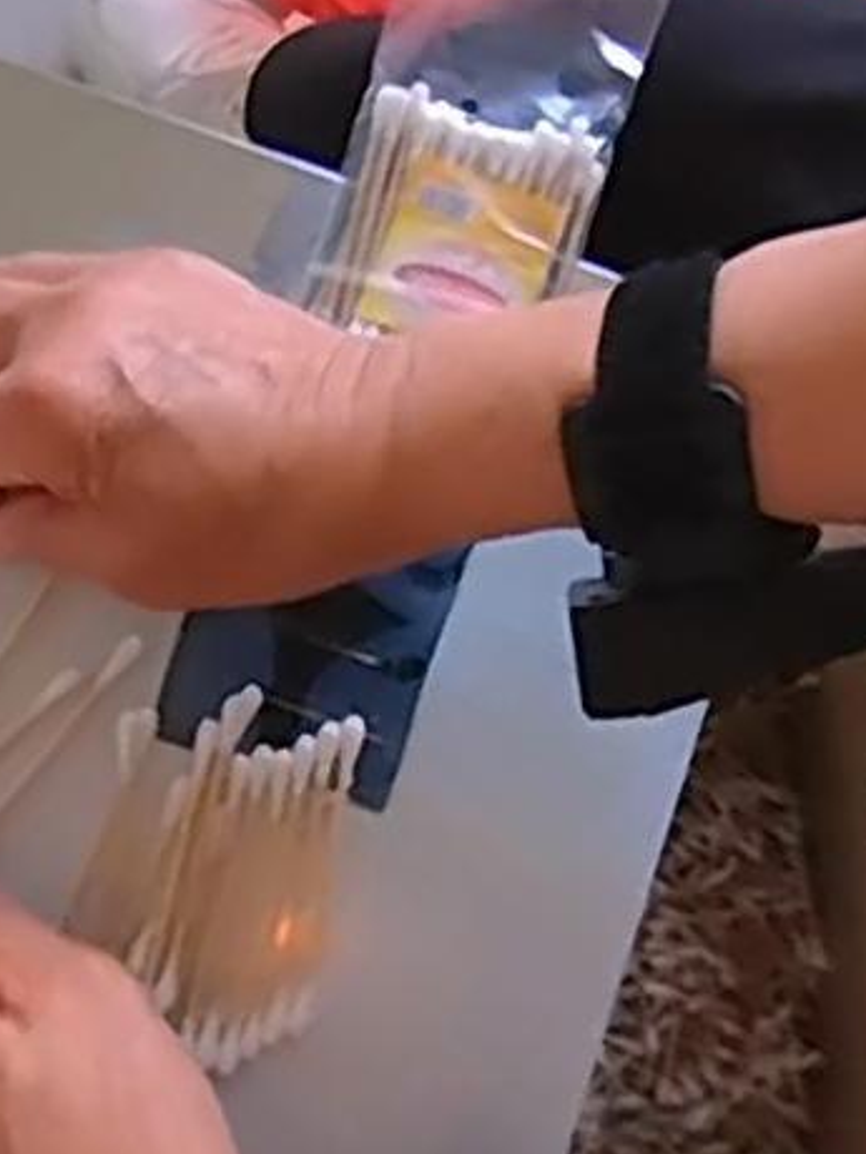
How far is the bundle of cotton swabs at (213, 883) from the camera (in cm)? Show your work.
Opposite edges: (258, 691), (168, 1023)
Actual size ≈ 8.0 cm
Size in pixels = √((258 − 168)² + (1023 − 691)²) = 344 px
Focal length ≈ 1630 px
Depth = focal length × actual size / size in pixels = 1630 × 8.0 / 344 = 37.9 cm
